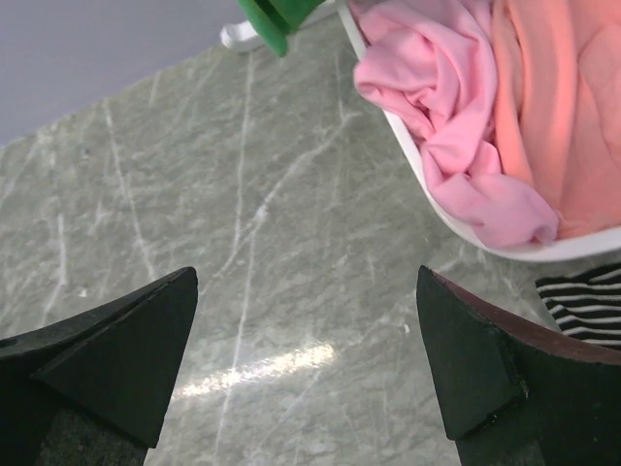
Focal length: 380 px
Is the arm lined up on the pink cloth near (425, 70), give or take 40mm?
Nope.
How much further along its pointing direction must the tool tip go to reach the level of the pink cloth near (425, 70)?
189mm.
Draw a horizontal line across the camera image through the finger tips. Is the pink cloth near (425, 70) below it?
Nope.
